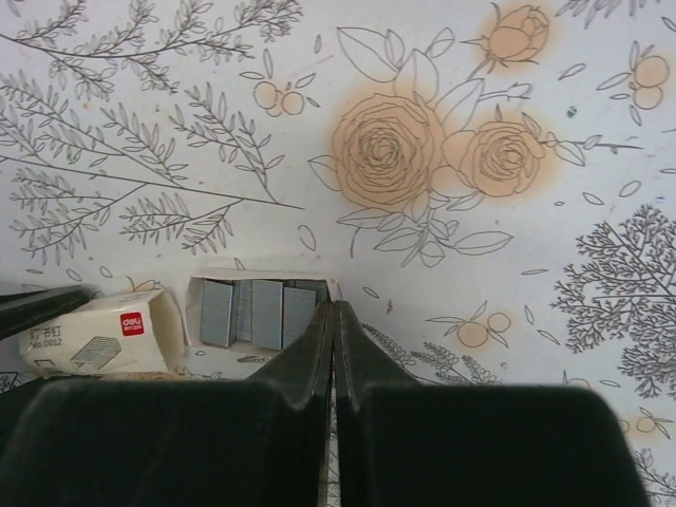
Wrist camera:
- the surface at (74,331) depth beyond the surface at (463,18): 21 mm
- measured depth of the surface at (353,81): 145 mm
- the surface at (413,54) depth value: 141 mm
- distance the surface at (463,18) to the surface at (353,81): 41 mm
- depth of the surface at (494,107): 141 mm
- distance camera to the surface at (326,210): 157 mm
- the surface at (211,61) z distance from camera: 150 mm
